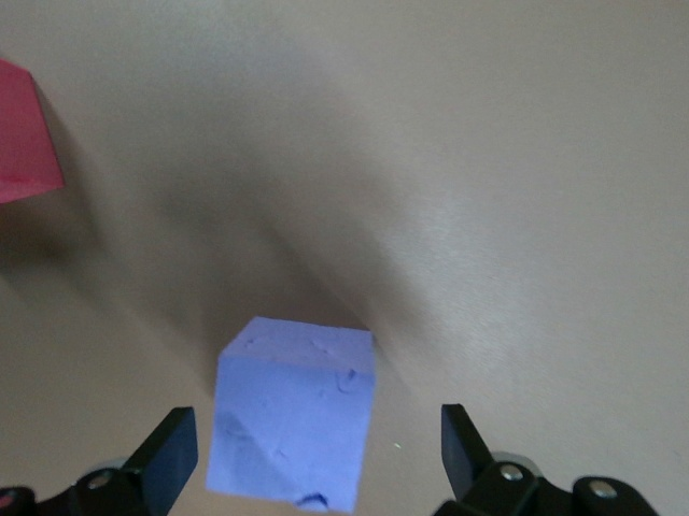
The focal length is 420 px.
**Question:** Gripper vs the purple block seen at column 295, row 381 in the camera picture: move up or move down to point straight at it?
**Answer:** up

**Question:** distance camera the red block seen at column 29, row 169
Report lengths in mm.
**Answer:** 192 mm

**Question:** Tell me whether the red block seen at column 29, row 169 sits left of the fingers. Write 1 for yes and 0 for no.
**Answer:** 1

